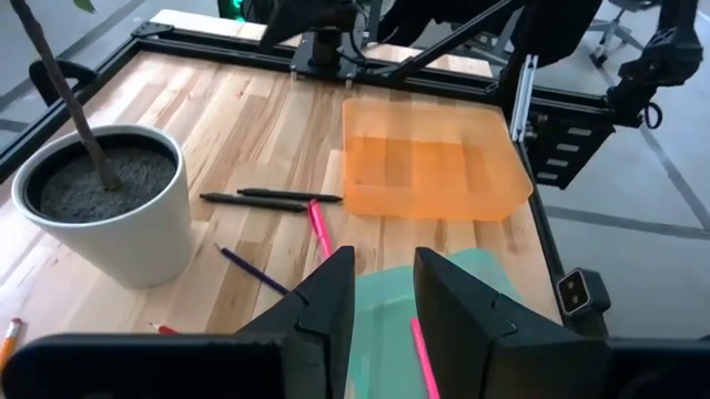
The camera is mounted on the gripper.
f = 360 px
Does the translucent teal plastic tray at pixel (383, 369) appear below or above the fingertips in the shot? below
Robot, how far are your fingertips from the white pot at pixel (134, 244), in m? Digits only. 0.302
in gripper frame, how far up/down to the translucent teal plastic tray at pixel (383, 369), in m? down: 0.234
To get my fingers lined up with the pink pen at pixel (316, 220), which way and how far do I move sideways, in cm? left: 6.5
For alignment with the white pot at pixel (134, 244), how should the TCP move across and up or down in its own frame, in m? left: 0.213; down: 0.091
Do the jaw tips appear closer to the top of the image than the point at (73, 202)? no
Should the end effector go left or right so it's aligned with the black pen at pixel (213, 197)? left
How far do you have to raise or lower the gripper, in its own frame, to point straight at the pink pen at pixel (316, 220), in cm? down: 12.9
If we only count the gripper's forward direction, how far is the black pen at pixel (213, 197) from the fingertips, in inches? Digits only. 14.2
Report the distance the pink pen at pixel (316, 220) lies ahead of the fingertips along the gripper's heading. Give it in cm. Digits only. 34.3
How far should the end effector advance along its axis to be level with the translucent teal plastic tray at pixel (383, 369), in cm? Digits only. 19.2
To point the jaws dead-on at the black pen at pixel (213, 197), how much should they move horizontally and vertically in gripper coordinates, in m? left: 0.206; down: 0.104
